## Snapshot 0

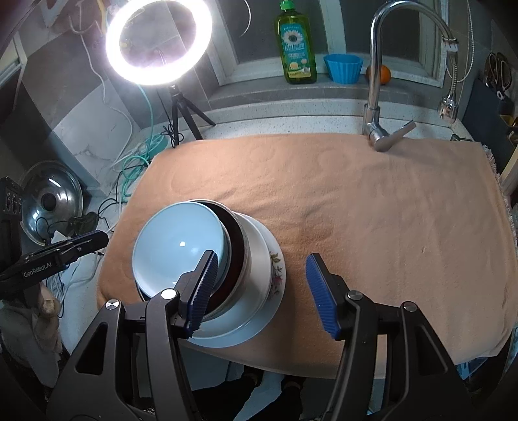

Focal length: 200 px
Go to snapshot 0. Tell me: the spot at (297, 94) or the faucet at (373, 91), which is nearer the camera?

faucet at (373, 91)

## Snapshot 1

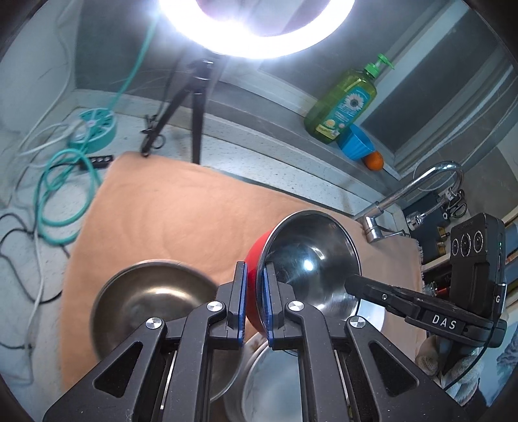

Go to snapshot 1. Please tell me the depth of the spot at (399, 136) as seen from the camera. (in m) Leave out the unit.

0.568

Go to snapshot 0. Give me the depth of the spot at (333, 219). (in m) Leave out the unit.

0.287

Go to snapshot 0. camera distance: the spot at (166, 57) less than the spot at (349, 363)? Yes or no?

no

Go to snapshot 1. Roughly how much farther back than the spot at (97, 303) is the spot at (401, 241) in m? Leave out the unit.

0.412

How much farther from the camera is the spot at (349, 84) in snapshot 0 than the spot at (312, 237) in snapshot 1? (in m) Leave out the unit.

0.255

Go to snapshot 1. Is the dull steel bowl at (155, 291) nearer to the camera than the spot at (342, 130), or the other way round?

dull steel bowl at (155, 291)

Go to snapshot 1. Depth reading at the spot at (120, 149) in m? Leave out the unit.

0.301

